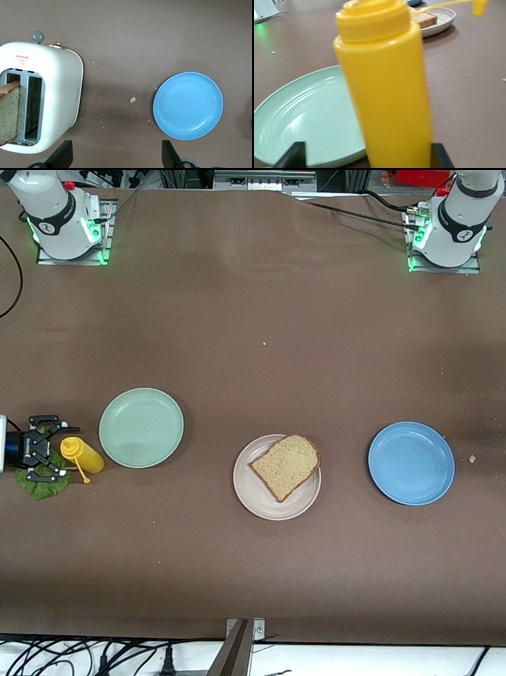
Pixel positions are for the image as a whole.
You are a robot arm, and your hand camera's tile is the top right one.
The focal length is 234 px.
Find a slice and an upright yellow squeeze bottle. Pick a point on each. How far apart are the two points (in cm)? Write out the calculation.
Slice: pixel (423, 19), depth ≈ 53.9 cm
Upright yellow squeeze bottle: pixel (381, 100), depth ≈ 11.7 cm
Gap in the image plane ≈ 15.2 cm
Depth gap = 53.9 - 11.7 = 42.2 cm
Straight-line distance = sqrt(gap in the image plane^2 + depth gap^2) = sqrt(15.2^2 + 42.2^2) = 44.9 cm
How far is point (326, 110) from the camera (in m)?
0.30
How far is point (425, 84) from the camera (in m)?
0.13
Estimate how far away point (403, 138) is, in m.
0.13
